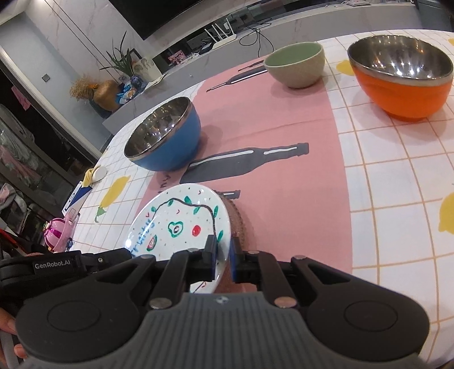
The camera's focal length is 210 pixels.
Compare the depth of the pink toy and the small green bowl at <297, 65>; which is closer to the camera? the small green bowl
Checking: how far is the white floral plate from my camera right now in millimetres? 201 mm
How wide do my fingers need to spread to hold the blue steel-lined bowl at <163, 144> in millimetres? 107 mm
